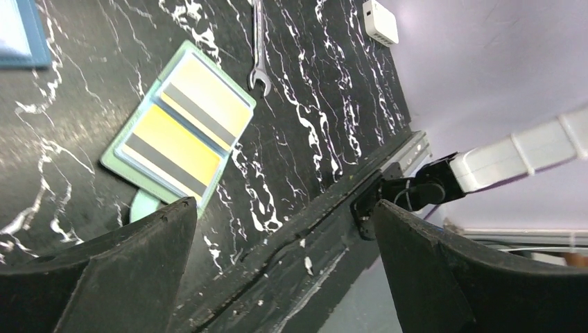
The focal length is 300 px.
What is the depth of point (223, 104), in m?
0.32
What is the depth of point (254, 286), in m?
0.34
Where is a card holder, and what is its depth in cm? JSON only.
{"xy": [113, 159], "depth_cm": 24.4}
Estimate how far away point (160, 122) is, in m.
0.27
